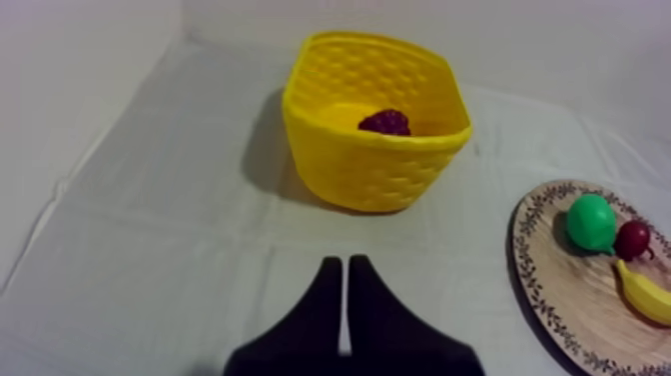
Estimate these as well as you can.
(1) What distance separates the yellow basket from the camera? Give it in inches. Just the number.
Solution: 14.4
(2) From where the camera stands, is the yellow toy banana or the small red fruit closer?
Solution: yellow toy banana
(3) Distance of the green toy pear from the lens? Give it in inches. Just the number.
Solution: 15.2
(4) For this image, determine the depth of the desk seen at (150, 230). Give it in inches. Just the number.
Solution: 14.6
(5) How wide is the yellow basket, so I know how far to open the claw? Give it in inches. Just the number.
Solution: 7.0
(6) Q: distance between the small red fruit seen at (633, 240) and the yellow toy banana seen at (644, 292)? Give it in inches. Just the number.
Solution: 3.2
